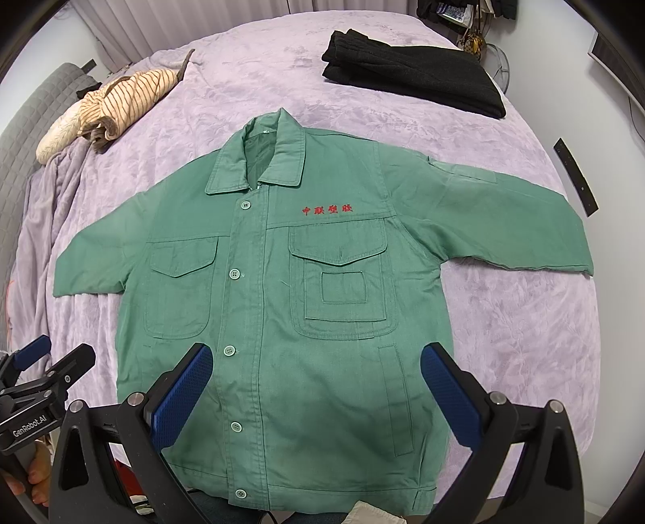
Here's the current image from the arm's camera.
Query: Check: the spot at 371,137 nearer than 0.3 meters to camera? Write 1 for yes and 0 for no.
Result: 0
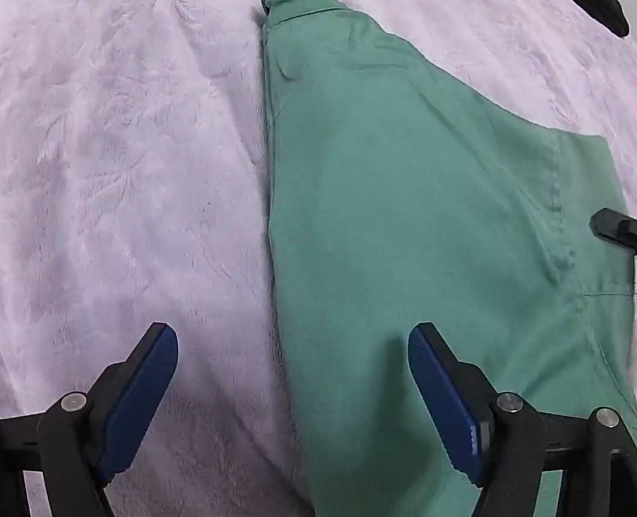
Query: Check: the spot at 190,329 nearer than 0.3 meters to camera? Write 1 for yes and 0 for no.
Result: 1
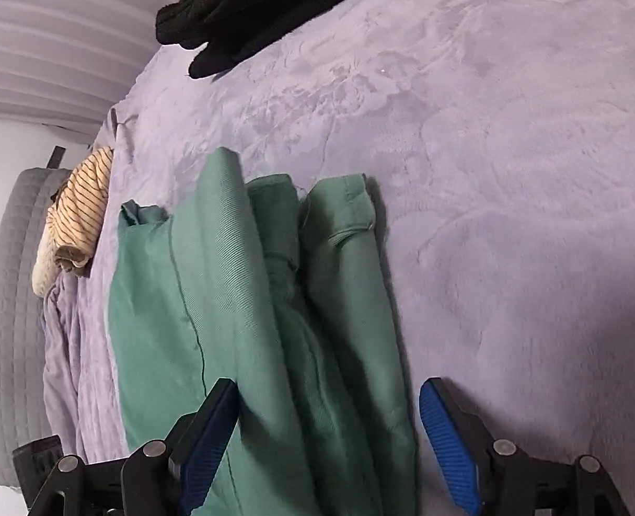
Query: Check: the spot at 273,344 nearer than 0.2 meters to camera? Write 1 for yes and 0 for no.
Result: 1
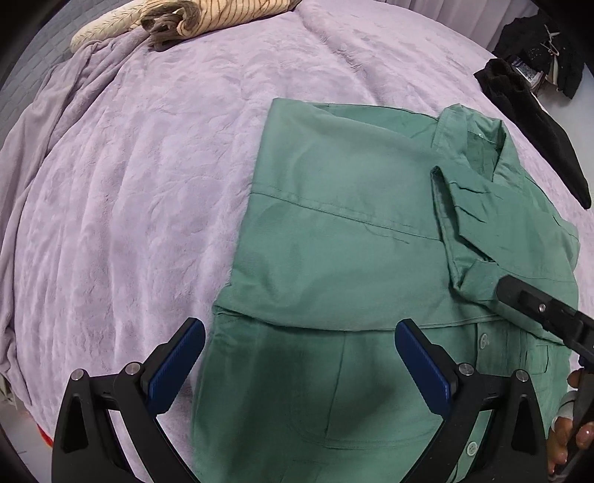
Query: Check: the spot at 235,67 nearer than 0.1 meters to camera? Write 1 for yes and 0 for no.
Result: 0
